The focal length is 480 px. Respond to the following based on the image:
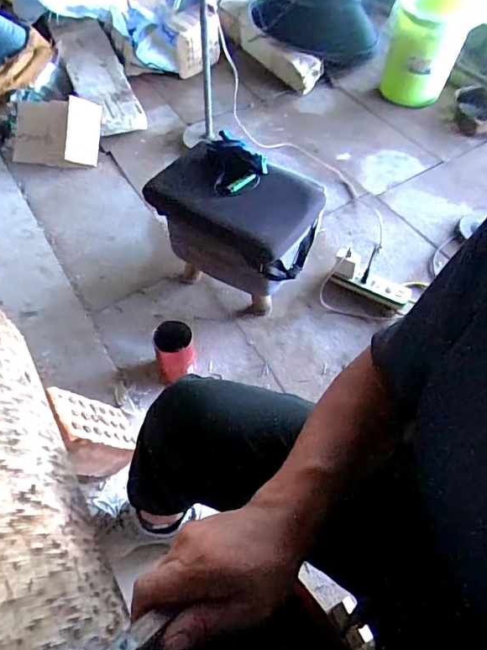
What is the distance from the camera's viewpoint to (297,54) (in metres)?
1.720

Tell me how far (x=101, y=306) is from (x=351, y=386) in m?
0.863

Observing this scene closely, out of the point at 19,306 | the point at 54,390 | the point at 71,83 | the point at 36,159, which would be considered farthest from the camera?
the point at 71,83

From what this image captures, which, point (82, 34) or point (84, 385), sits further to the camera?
point (82, 34)

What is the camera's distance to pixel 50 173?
1.457m

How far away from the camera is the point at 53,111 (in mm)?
1476

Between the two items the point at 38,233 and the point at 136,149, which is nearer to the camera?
the point at 38,233

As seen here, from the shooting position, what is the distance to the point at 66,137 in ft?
4.891

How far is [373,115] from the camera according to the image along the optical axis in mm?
1703

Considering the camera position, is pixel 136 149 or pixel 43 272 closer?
pixel 43 272

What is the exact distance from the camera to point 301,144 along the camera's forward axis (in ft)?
5.107

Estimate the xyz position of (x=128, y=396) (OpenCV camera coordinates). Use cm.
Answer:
(-25.2, 15.7, 104.9)

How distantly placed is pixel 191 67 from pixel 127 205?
72.9 centimetres

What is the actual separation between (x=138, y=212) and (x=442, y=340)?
111.9 cm

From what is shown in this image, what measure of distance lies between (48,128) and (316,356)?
1.113 metres

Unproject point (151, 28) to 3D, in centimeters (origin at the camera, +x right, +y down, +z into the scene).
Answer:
(-33.4, -107.4, 170.9)

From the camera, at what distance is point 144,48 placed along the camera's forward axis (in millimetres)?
1735

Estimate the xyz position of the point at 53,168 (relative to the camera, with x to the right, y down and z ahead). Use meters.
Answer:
(-0.596, -0.490, 1.474)

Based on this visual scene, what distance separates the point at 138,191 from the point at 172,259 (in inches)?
11.84

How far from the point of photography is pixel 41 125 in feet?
4.874

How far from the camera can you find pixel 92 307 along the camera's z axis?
118.6 centimetres

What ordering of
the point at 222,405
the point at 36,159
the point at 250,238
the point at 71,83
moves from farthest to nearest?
the point at 71,83
the point at 36,159
the point at 250,238
the point at 222,405

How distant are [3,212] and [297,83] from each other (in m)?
1.103
